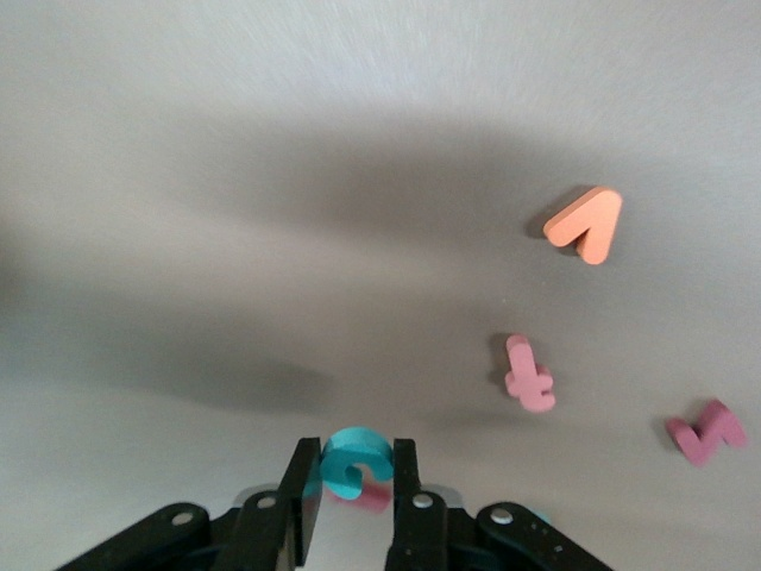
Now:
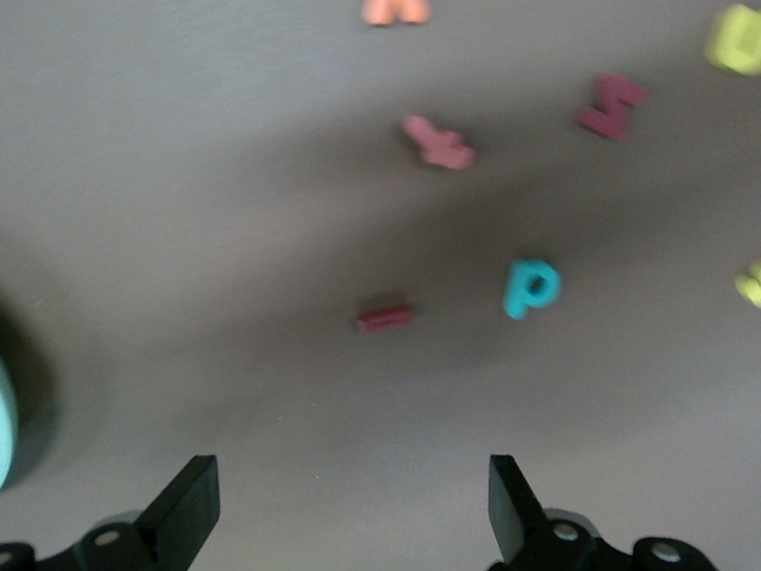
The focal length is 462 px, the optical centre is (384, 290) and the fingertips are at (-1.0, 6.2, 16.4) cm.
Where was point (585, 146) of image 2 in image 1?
[656, 456]
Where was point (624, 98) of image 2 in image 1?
[726, 435]
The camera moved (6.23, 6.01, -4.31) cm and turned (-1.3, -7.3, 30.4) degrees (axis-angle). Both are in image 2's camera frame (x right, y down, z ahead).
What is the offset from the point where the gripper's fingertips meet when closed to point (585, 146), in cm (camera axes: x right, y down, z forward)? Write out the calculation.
In image 1: (656, 456)
Lens distortion: small
With the camera's turn undone = (656, 456) rotated by (1.3, 7.3, -30.4) degrees = (789, 269)
Shift in x = 789 − 585 = 204 px
Pixels from centre = 789 − 384 = 405 px
Depth = (focal length × move right − pixels from centre × move ahead) ÷ shift = (462 × 6.23 − 405 × (-4.31)) ÷ 204 = (2878.26 − (-1745.55)) ÷ 204 = 4623.81 ÷ 204 = 22.7 cm
Right of the camera = (x − centre x) × depth ÷ focal length = (585 − 384) × 22.7 ÷ 462 = 9.9 cm
Down from the camera = (y − centre y) × depth ÷ focal length = (146 − 290) × 22.7 ÷ 462 = -7.1 cm
From the fingertips = (right, down, depth) − fingertips = (9.9, -7.1, 22.7) − (-1.0, 6.2, 16.4) = (10.9, -13.3, 6.3) cm
Between the fingers? no
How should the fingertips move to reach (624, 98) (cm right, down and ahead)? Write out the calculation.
In image 1: (726, 435)
Lens distortion: small
With the camera's turn undone = (726, 435) rotated by (1.3, 7.3, -30.4) degrees = (853, 209)
Shift in x = 853 − 624 = 229 px
Pixels from centre = 853 − 384 = 469 px
Depth = (focal length × move right − pixels from centre × move ahead) ÷ shift = (462 × 6.23 − 469 × (-4.31)) ÷ 229 = (2878.26 − (-2021.39)) ÷ 229 = 4899.65 ÷ 229 = 21.4 cm
Right of the camera ≈ 11.3 cm
Down from the camera ≈ -9.0 cm
From the fingertips = (right, down, depth) − fingertips = (11.3, -9.0, 21.4) − (-1.0, 6.2, 16.4) = (12.3, -15.2, 5.0) cm
Between the fingers? no
